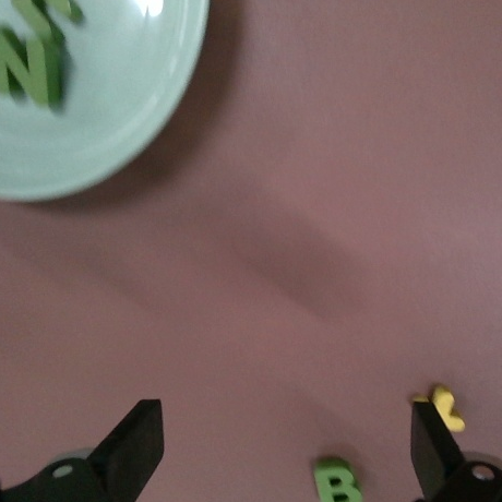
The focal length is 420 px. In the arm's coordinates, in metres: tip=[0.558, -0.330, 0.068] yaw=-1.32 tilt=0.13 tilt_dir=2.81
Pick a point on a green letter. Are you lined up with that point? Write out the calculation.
Green letter: at (337, 487)
Going straight down, the gripper lands at: (304, 350)
Error right in the image ≈ 0.018 m
Error up in the image ≈ -0.084 m
Image right, in the arm's axes = (cos(yaw), sin(yaw)) = (cos(-1.32), sin(-1.32)) = (0.248, -0.969)
Image up, in the arm's axes = (-sin(yaw), cos(yaw)) = (0.969, 0.248)
Move = error right × image right + error up × image up = 0.018 × (0.248, -0.969) + (-0.084) × (0.969, 0.248) = (-0.077, -0.038) m
Goal = tip + move = (0.558, -0.330) + (-0.077, -0.038) = (0.481, -0.368) m
Length of the move = √((-0.077)² + (-0.038)²) = 0.086 m
Lined up (within 0.02 m)? 0.086 ≥ 0.02, so no
